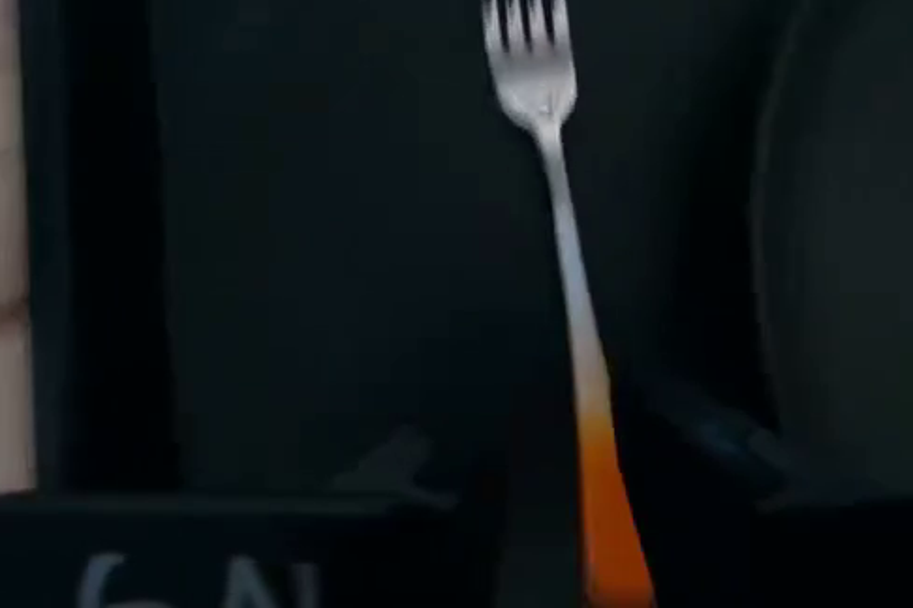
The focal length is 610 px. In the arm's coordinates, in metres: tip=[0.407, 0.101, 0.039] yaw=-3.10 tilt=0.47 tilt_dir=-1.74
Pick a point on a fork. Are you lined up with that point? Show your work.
Fork: pixel (570, 274)
Where the gripper would land: (537, 370)
Gap right in the image ~ 0.008 m
Gap up in the image ~ 0.024 m
Image right, in the arm's axes = (cos(yaw), sin(yaw)) = (cos(-3.10), sin(-3.10)) = (-0.999, -0.042)
Image up, in the arm's axes = (-sin(yaw), cos(yaw)) = (0.042, -0.999)
Move = gap right * image right + gap up * image up = 0.008 * (-0.999, -0.042) + 0.024 * (0.042, -0.999) = (-0.007, -0.024) m
Target = tip + move = (0.407, 0.101) + (-0.007, -0.024) = (0.400, 0.077) m
Distance to move = sqrt((-0.007)**2 + (-0.024)**2) = 0.025 m
Lined up (within 0.02 m)? 0.025 >= 0.02, so no
